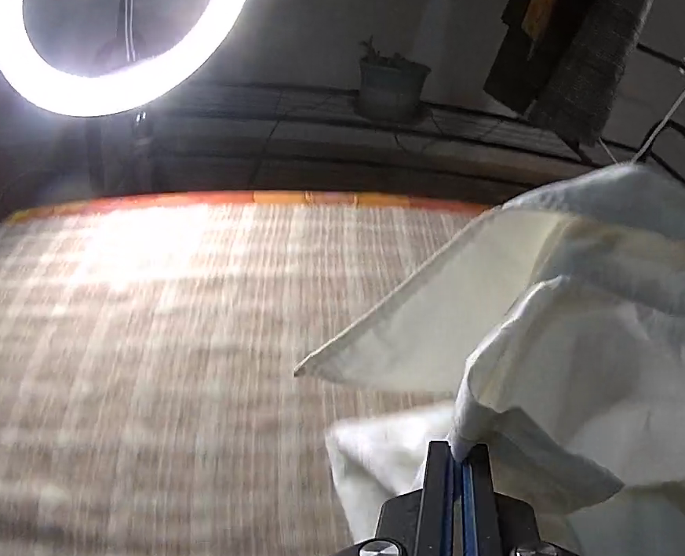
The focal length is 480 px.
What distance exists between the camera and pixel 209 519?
20.9cm

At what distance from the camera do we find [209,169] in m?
1.152

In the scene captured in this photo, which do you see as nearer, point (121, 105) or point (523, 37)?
point (121, 105)

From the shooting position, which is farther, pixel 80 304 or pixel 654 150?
pixel 654 150

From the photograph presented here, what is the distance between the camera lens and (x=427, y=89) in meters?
1.327

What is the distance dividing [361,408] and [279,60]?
1.202 meters

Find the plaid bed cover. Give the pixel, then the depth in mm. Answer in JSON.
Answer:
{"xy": [98, 388], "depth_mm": 270}

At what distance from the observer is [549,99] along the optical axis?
0.793m

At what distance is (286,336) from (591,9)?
2.624 feet

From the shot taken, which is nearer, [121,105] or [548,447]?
[548,447]

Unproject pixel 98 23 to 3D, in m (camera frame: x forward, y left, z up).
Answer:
(0.321, 0.212, 0.210)

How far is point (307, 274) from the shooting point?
36.4 cm

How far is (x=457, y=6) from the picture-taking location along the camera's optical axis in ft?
3.852

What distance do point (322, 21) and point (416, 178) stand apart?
20.35 inches

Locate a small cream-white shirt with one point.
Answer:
(639, 350)

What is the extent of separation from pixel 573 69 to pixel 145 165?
0.710 metres

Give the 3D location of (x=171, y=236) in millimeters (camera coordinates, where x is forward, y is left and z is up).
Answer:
(407, 152, 39)

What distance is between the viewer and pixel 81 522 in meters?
0.200

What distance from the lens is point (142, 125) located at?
45.8 cm
